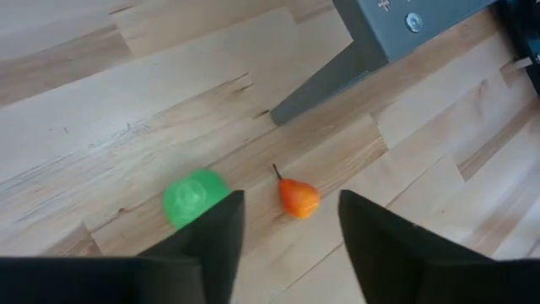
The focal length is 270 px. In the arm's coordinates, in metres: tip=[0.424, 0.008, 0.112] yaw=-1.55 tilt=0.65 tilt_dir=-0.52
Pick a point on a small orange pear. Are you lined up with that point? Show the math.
Small orange pear: pixel (297, 197)
Going straight down, the gripper lands at: (230, 206)
Gap right in the picture ≈ 0.047 m
Gap up in the picture ≈ 0.006 m
Picture right, in the arm's axes = (cos(yaw), sin(yaw)) = (cos(-1.55), sin(-1.55)) = (0.021, -1.000)
Picture up, in the arm's axes = (-sin(yaw), cos(yaw)) = (1.000, 0.021)
Move = gap right · picture right + gap up · picture up = 0.047 · (0.021, -1.000) + 0.006 · (1.000, 0.021) = (0.007, -0.047) m
New position = tip + move = (0.424, 0.008) + (0.007, -0.047) = (0.431, -0.039) m
Distance to move = √(0.007² + (-0.047)²) = 0.048 m
Lined up (within 0.02 m)? 0.048 ≥ 0.02, so no
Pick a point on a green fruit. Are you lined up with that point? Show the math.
Green fruit: pixel (194, 196)
Going straight down, the gripper lands at: (230, 206)
Gap right in the picture ≈ -0.030 m
Gap up in the picture ≈ 0.006 m
Picture right, in the arm's axes = (cos(yaw), sin(yaw)) = (cos(-1.55), sin(-1.55)) = (0.021, -1.000)
Picture up, in the arm's axes = (-sin(yaw), cos(yaw)) = (1.000, 0.021)
Move = gap right · picture right + gap up · picture up = -0.030 · (0.021, -1.000) + 0.006 · (1.000, 0.021) = (0.005, 0.030) m
New position = tip + move = (0.424, 0.008) + (0.005, 0.030) = (0.429, 0.038) m
Distance to move = √(0.005² + 0.030²) = 0.030 m
Lined up (within 0.02 m)? 0.030 ≥ 0.02, so no
